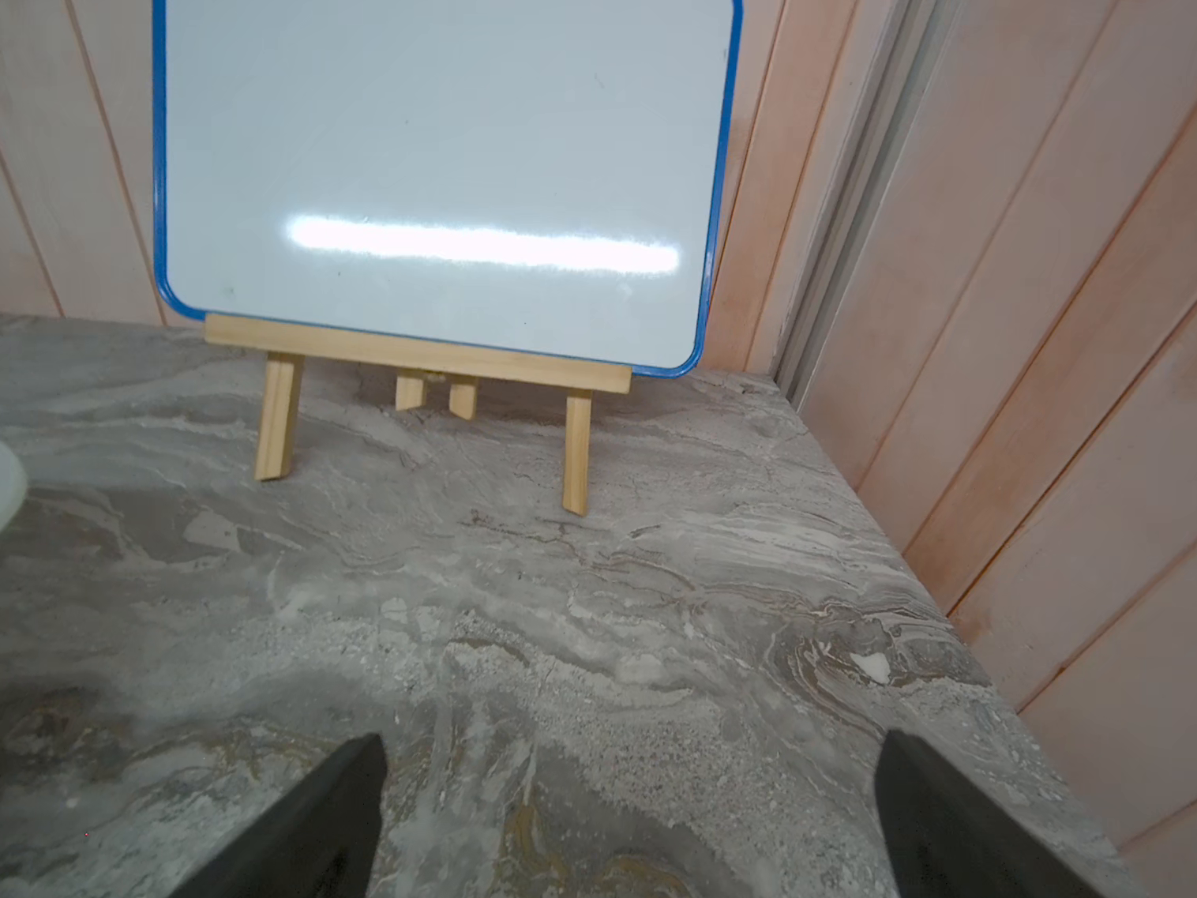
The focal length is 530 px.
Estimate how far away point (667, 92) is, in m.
0.289
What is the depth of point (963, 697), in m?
0.283
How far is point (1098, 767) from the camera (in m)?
0.278
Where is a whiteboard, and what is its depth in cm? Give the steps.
Position in the image: (442, 148)
Edges: (154, 257), (713, 257)
Apparent size = 713 - 154 = 559 px
Actual size: about 29.4 cm
Distance = focal length * actual size / apparent size = 530 * 29.4 / 559 = 27.9 cm
